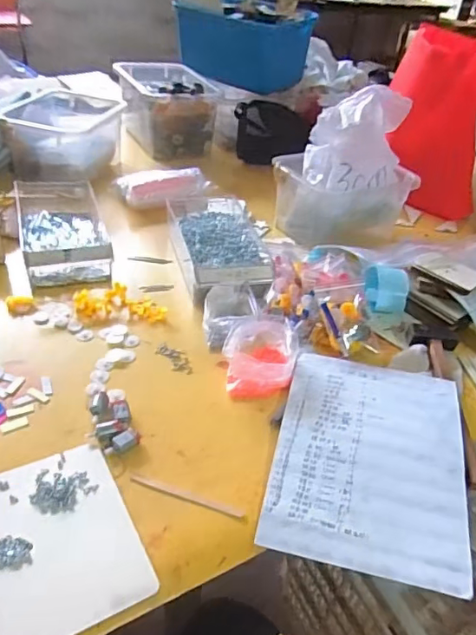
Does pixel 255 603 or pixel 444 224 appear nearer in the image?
pixel 255 603

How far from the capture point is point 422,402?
24.31 inches

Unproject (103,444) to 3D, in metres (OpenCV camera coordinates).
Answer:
(-0.144, 0.137, 0.547)

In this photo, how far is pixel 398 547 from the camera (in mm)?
480

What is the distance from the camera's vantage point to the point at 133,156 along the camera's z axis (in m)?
1.294

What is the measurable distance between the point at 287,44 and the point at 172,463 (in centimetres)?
111.6

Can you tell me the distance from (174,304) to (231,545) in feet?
1.255

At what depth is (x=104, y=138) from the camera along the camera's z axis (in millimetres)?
1066

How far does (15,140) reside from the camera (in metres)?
0.996

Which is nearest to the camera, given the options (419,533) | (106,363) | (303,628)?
(419,533)

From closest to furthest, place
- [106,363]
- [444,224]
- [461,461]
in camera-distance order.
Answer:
[461,461]
[106,363]
[444,224]

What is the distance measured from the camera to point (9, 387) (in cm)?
60.3

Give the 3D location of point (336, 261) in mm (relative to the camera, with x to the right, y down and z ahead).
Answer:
(152, -85, 789)

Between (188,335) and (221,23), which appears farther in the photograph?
(221,23)

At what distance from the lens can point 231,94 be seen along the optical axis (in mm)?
1312

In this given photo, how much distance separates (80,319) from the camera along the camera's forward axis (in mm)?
725

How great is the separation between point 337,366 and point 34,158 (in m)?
0.748

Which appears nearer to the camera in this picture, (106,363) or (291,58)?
(106,363)

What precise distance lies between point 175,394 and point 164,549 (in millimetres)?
198

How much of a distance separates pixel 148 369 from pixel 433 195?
836 mm

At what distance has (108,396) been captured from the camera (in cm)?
60.0

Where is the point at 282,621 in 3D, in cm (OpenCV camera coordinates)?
(7.1, 48.9, 79.6)

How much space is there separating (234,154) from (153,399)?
867 millimetres
